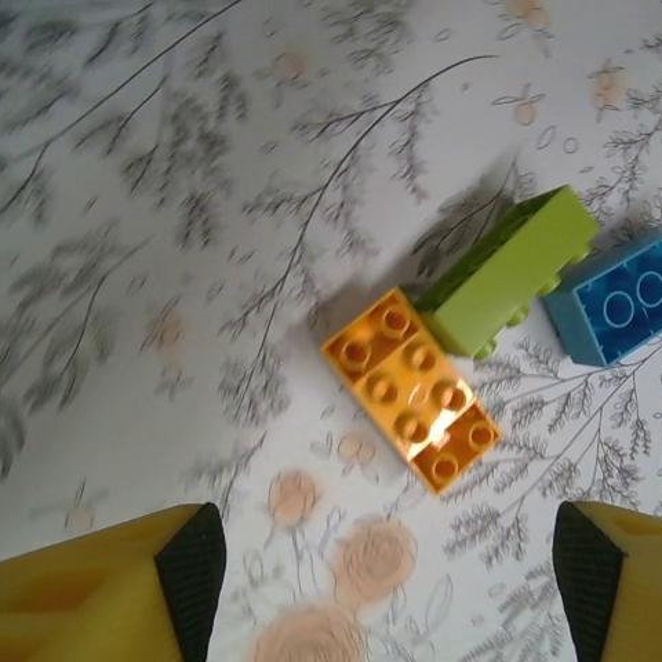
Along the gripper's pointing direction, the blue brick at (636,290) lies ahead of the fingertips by 11.0 centimeters.
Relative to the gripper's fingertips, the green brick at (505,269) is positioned 3.7 centimeters right, 1.6 centimeters up and 9.0 centimeters forward.
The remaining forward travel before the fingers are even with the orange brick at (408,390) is 7.7 centimeters.
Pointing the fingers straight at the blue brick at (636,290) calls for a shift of 9.0 centimeters right and 0.2 centimeters up.
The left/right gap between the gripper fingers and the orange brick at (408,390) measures 0.8 centimeters right.
